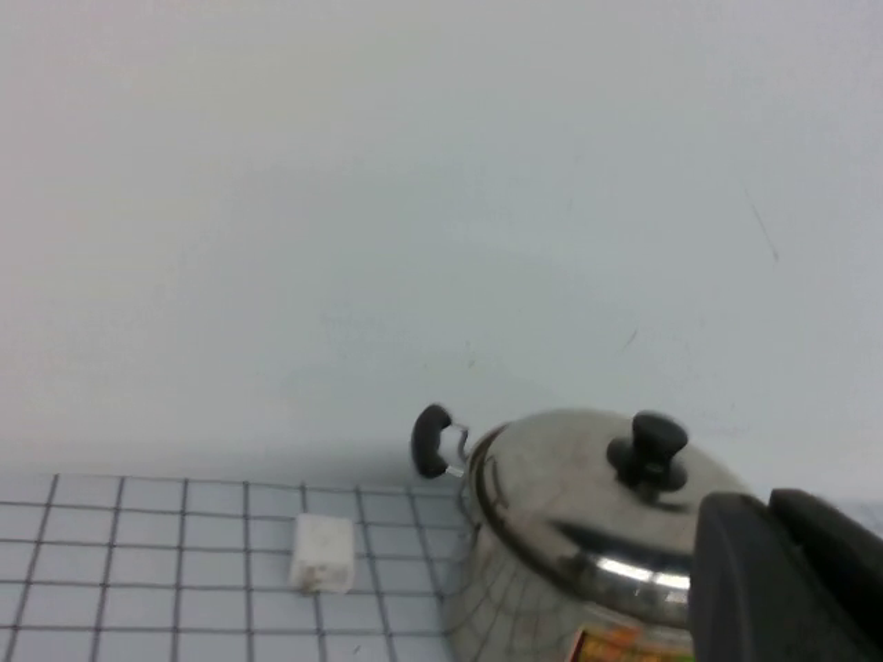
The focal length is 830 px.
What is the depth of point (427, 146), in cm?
63.0
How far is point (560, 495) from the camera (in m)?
0.520
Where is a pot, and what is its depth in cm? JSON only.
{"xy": [577, 499], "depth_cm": 51.6}
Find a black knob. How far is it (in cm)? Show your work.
Pixel: (645, 462)
Edges: (646, 494), (648, 413)
Apparent span = sqrt((648 - 646)**2 + (494 - 413)**2) = 81 px
Actual span ~ 5.3 cm
Depth = focal length * actual span / apparent span = 830 * 5.3 / 81 = 54.3 cm
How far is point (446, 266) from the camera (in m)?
0.682
